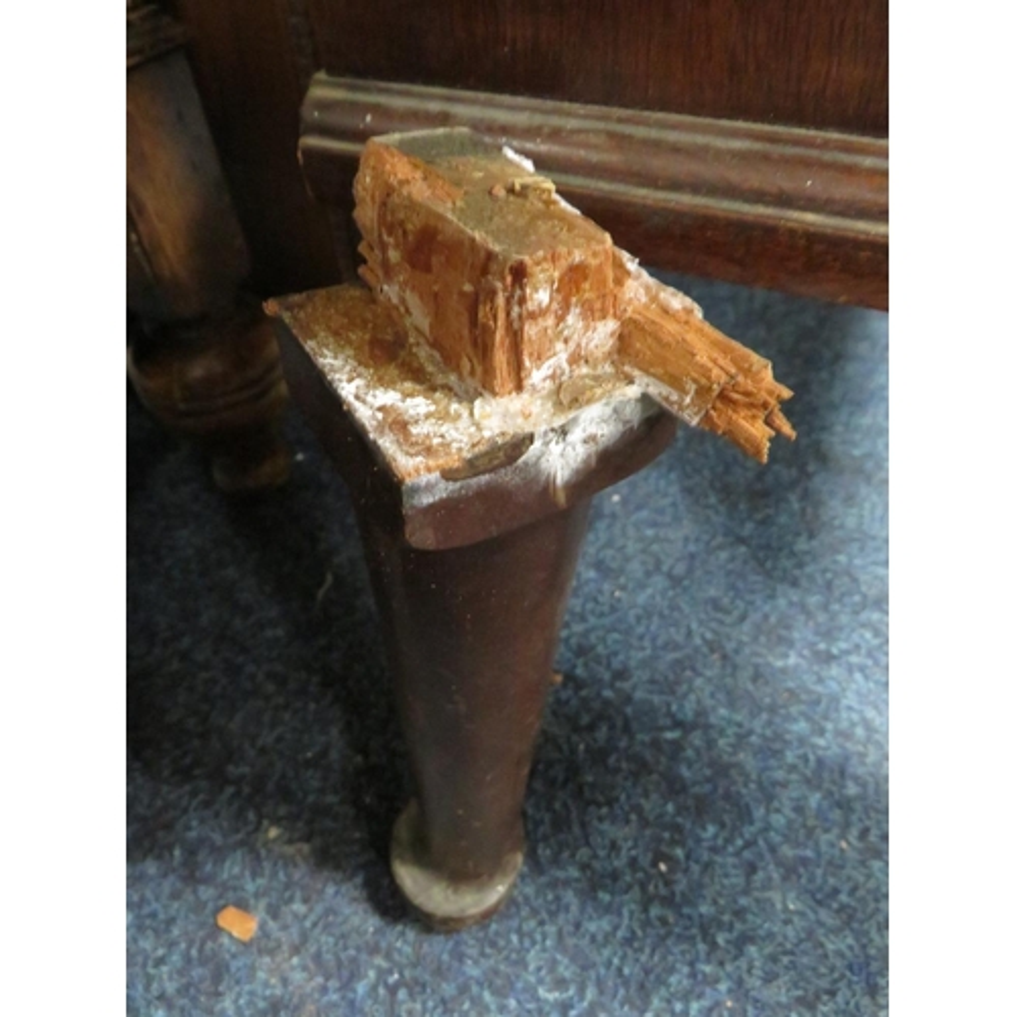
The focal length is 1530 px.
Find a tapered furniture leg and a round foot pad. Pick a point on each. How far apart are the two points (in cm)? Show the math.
Tapered furniture leg: at (456, 568), depth ≈ 41.6 cm
Round foot pad: at (440, 887), depth ≈ 57.4 cm
Difference across the image ≈ 12.7 cm
Depth difference = 57.4 − 41.6 = 15.8 cm
Distance = √(difference across the image² + depth difference²) = √(12.7² + 15.8²) = 20.3 cm
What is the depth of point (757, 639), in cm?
70.2
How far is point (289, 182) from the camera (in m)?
0.540
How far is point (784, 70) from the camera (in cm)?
38.3
